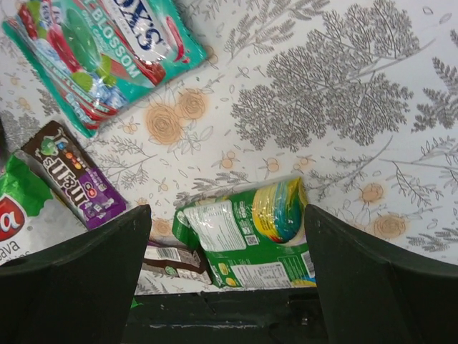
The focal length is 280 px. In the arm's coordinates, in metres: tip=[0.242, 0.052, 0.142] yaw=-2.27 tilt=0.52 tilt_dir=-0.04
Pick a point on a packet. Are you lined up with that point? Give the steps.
Packet: at (101, 54)
Going straight down, the gripper lands at: (275, 135)
Error right in the image ≈ -0.156 m
Error up in the image ≈ 0.069 m
Image right, in the arm's axes = (cos(yaw), sin(yaw)) = (cos(-2.27), sin(-2.27)) = (-0.644, -0.765)
Image up, in the arm's axes = (-sin(yaw), cos(yaw)) = (0.765, -0.644)
Move = error right * image right + error up * image up = -0.156 * (-0.644, -0.765) + 0.069 * (0.765, -0.644) = (0.153, 0.075) m
Goal = tip + move = (0.242, 0.052) + (0.153, 0.075) = (0.395, 0.127) m
Distance to move = sqrt(0.153^2 + 0.075^2) = 0.170 m
Lined up (within 0.02 m)? 0.170 >= 0.02, so no
